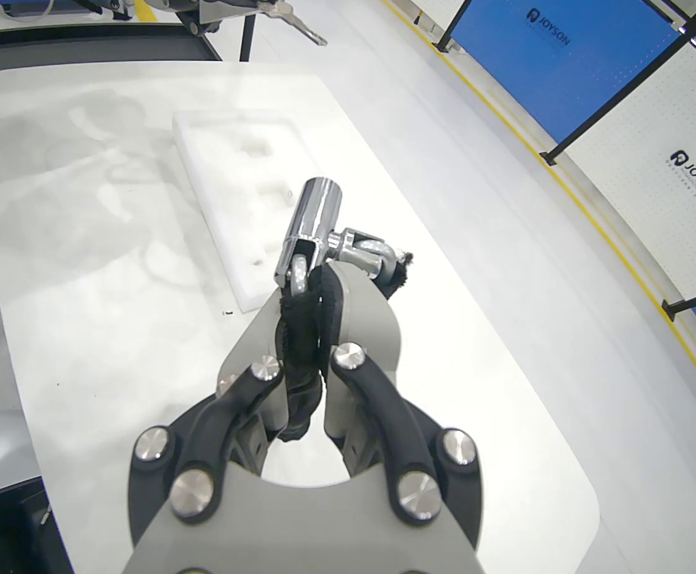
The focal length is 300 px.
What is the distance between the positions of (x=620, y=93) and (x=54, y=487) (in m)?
3.430

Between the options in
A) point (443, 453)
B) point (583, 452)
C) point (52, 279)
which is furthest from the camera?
point (583, 452)

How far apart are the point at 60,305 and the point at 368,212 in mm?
438

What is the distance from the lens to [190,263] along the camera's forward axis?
355 millimetres

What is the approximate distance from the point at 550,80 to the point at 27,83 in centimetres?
335.4

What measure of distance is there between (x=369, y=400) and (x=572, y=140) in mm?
3275

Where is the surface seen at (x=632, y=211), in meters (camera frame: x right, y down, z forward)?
(2.201, -0.578, 2.419)

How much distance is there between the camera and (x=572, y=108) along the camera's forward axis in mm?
2497

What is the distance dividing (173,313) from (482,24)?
3679 millimetres

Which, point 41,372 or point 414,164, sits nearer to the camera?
point 41,372

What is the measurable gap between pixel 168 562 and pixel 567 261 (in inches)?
93.68

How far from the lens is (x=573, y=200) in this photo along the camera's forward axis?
2.432 meters

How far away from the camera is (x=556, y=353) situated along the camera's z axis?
5.054ft

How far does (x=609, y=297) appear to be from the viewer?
1981mm

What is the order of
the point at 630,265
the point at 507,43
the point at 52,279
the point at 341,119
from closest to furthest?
the point at 52,279 < the point at 341,119 < the point at 630,265 < the point at 507,43

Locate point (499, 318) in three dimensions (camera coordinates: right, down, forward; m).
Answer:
(0.704, 0.158, 1.489)

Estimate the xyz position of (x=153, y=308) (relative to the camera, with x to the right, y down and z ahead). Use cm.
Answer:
(-22.2, 2.5, 31.7)

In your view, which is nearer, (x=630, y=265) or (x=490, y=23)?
(x=630, y=265)

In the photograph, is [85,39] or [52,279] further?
[85,39]

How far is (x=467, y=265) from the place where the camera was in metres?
1.573

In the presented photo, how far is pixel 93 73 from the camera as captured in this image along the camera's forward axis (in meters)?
0.421

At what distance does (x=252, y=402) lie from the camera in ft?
0.244

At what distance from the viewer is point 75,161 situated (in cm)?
34.8
